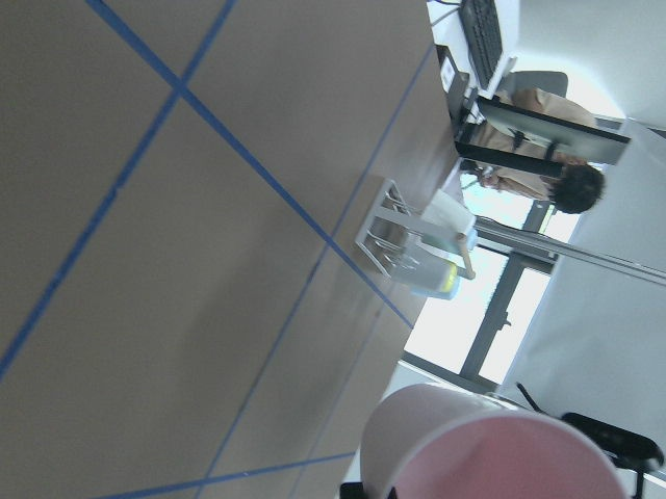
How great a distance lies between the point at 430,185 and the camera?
91.6cm

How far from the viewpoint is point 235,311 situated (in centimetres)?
54.9

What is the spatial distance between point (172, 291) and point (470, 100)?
2.691ft

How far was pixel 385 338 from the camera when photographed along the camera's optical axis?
976 millimetres

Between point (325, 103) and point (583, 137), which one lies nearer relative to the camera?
point (325, 103)

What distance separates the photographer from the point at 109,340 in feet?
1.372

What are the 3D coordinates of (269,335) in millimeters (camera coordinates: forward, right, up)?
(621, -83, -107)

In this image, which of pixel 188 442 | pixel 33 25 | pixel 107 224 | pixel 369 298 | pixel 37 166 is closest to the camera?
pixel 33 25

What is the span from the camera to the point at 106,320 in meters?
0.409

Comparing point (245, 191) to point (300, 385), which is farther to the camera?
point (300, 385)

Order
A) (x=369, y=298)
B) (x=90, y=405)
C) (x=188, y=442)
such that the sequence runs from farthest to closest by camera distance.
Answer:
(x=369, y=298) > (x=188, y=442) > (x=90, y=405)

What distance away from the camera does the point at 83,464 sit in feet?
1.432

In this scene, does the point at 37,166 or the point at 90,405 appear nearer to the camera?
the point at 37,166

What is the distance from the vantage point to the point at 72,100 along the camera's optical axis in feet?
1.086

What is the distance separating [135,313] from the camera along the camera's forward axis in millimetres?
433

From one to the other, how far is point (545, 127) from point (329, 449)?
0.825 metres

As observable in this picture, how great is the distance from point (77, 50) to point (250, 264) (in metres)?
0.279

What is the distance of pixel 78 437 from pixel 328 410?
1.632 feet

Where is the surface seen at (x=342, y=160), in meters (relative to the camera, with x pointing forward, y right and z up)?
(0.636, 0.012, 0.121)

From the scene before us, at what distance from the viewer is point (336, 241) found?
0.690 m

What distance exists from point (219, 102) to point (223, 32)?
2.29 inches

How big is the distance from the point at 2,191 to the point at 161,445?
0.322 meters

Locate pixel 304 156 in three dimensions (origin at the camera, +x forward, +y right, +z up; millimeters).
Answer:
(565, -34, 112)
